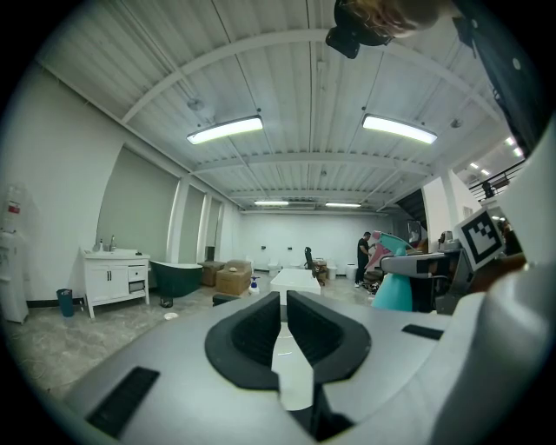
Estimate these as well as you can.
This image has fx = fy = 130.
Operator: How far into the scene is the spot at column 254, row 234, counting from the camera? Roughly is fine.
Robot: 482 cm
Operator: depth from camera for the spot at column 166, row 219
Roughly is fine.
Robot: 234 cm
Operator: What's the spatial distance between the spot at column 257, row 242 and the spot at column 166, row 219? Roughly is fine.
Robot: 304 cm
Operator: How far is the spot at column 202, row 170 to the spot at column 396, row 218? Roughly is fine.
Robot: 649 cm
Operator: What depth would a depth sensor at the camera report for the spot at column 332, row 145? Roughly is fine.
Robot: 199 cm
